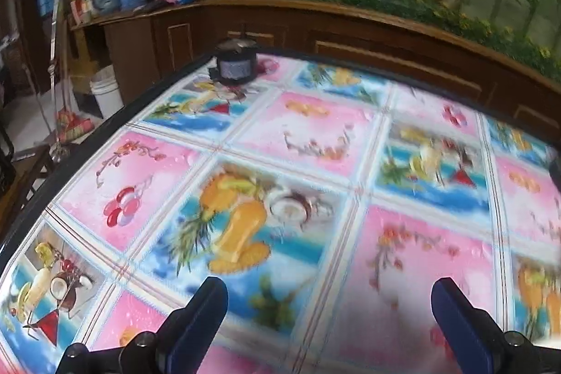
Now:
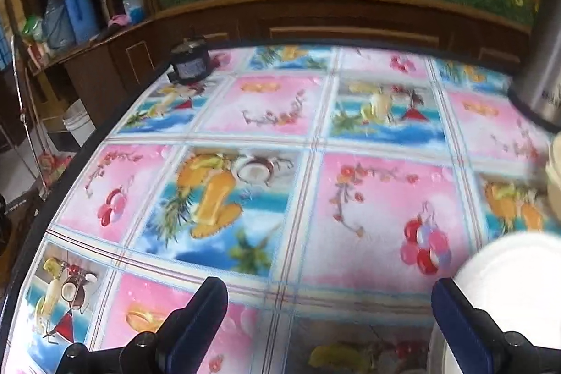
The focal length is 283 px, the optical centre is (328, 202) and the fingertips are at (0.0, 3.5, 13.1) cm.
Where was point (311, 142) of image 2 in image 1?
[356, 188]
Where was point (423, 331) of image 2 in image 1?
out of view
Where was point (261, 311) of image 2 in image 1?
[276, 373]
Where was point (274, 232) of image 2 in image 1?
[303, 287]
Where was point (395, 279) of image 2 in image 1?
[420, 361]
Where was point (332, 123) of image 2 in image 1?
[379, 170]
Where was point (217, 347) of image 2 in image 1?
out of view
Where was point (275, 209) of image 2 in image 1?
[307, 260]
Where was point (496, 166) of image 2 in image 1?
[532, 248]
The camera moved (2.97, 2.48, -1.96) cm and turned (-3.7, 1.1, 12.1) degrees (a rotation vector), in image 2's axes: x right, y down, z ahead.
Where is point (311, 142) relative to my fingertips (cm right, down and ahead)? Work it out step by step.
Match in image 1: (356, 188)
Lens distortion: small
Without the rotation = (356, 188) rotated by (3.7, -1.1, -12.1) degrees = (345, 165)
Disparity in x = 345 − 311 = 34 px
Pixels from centre = 345 − 328 = 17 px
Depth = (focal length × move right − pixels from centre × move ahead) ÷ disparity = (283 × 2.97 − 17 × (-1.96)) ÷ 34 = (840.51 − (-33.32)) ÷ 34 = 873.83 ÷ 34 = 25.7 cm
Right of the camera ≈ -1.6 cm
Down from the camera ≈ -5.6 cm
Offset = (right, down, depth) − fingertips = (-1.6, -5.6, 25.7) − (0.0, 3.5, 13.1) = (-1.6, -9.1, 12.6) cm
Between the fingers? no
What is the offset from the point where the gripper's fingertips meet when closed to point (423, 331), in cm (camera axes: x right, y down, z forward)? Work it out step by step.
Match in image 1: out of view, so can't triangulate
Depth ≈ 15.6 cm
Right of the camera ≈ 5.9 cm
Down from the camera ≈ 8.0 cm
Offset = (right, down, depth) − fingertips = (5.9, 8.0, 15.6) − (0.0, 3.5, 13.1) = (5.9, 4.5, 2.5) cm
Between the fingers? no
